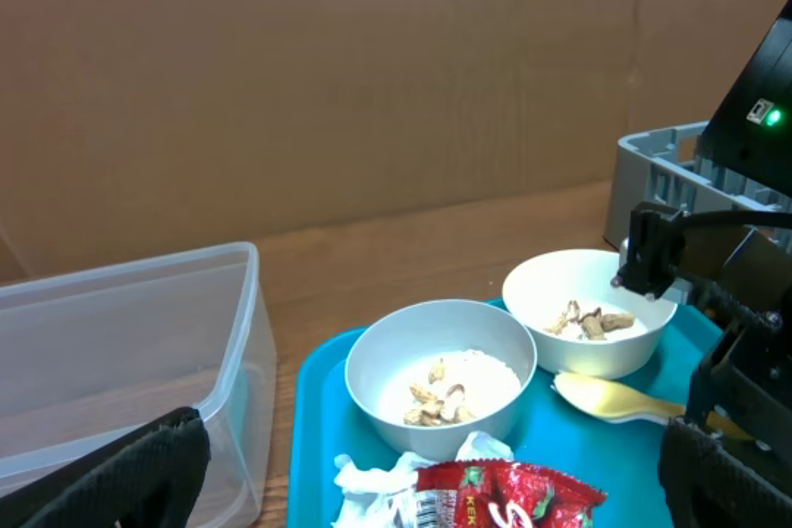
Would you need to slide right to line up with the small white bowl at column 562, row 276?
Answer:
yes
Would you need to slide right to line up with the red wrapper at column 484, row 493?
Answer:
yes
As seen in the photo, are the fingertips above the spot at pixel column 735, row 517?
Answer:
Yes.
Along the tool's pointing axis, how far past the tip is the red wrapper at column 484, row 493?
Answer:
That'd be 62mm.
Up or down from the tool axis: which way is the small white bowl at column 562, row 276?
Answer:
It's down.
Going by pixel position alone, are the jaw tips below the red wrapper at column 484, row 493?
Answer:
No.
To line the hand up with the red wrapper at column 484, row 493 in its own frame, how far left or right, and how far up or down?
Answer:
Move the gripper 21mm right and 96mm down.
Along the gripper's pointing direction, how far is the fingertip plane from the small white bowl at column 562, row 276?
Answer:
Still 275mm.
